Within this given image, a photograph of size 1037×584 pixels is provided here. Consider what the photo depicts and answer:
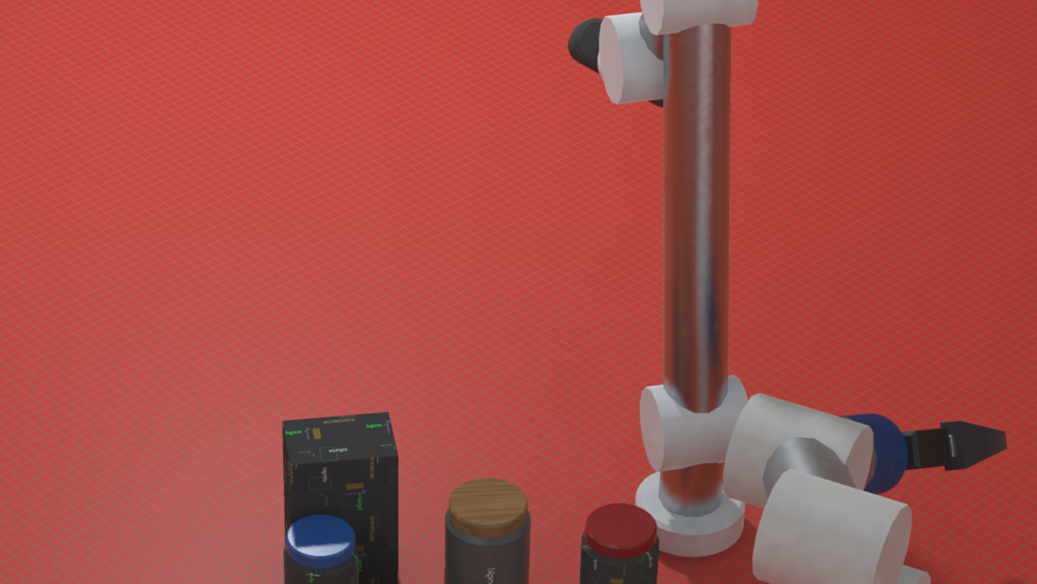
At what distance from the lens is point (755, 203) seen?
11.928ft

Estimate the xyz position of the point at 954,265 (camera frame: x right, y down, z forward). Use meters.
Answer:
(0.474, -0.029, 3.545)

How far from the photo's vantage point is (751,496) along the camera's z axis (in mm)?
2844

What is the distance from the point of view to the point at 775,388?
3.356 meters

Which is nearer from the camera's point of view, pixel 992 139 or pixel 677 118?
pixel 677 118

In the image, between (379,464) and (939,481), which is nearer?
(379,464)

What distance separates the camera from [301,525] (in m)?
2.989

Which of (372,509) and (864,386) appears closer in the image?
(372,509)

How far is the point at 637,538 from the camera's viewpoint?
116.83 inches

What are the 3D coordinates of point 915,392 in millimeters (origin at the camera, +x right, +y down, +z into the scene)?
(409, 103, 3356)

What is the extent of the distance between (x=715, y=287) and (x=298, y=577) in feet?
1.534

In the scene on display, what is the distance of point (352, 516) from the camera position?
302.2 centimetres

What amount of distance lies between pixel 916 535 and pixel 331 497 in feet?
1.917

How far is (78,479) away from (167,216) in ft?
1.536

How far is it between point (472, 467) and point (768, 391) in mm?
331

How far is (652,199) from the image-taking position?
363.7 cm

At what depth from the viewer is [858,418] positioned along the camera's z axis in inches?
114.80
